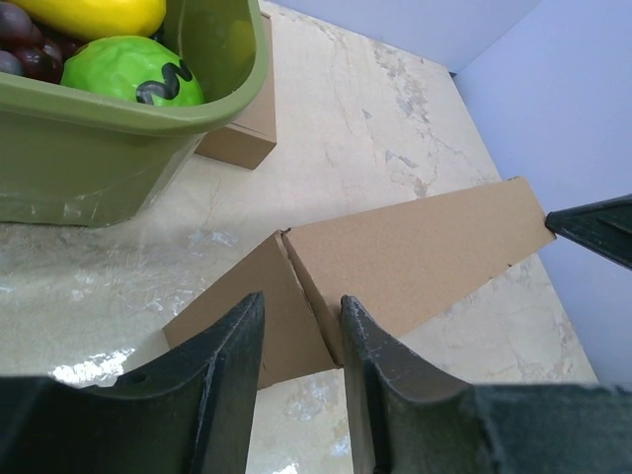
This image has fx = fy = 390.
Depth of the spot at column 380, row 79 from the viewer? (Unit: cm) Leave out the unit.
63.7

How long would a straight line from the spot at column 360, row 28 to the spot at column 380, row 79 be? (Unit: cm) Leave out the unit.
10.1

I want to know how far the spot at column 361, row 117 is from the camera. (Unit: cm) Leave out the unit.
56.0

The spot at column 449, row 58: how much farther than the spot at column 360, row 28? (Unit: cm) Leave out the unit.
15.9

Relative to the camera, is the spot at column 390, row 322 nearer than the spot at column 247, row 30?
yes

